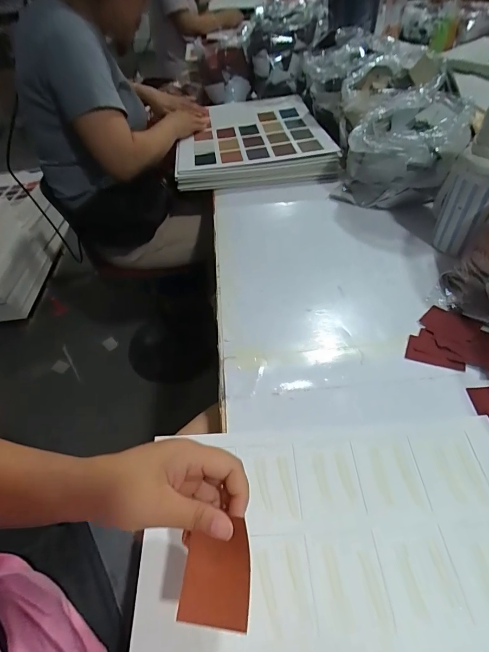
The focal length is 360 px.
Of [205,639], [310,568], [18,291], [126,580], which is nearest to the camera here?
[205,639]

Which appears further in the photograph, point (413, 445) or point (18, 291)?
point (18, 291)

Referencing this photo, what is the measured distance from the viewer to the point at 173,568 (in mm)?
305

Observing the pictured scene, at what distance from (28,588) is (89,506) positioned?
0.14m

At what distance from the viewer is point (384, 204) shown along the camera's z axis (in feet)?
2.29

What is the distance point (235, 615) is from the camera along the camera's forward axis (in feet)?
0.76

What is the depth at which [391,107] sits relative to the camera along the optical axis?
0.72 metres

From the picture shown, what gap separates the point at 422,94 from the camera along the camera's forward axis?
27.67 inches

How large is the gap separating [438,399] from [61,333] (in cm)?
158.6

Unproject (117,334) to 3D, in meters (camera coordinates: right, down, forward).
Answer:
(-0.571, 0.040, 1.600)

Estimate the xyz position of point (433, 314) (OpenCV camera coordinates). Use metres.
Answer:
(0.271, -0.016, 0.509)

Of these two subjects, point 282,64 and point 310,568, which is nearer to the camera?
point 310,568

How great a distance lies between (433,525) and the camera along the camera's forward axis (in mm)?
318

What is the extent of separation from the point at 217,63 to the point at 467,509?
122.3 centimetres

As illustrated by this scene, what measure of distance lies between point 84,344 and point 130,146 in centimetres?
102.5

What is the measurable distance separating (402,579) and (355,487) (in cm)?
7.7

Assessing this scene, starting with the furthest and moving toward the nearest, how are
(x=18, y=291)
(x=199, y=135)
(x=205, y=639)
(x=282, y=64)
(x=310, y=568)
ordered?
1. (x=18, y=291)
2. (x=282, y=64)
3. (x=199, y=135)
4. (x=310, y=568)
5. (x=205, y=639)

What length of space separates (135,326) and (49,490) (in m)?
1.40

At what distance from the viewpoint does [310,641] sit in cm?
27.0

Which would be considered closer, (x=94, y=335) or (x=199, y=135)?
(x=199, y=135)

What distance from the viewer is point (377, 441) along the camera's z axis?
1.215 ft

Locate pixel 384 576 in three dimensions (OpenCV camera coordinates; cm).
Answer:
(11.8, 21.2, 30.1)

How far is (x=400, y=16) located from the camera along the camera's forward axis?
1502mm
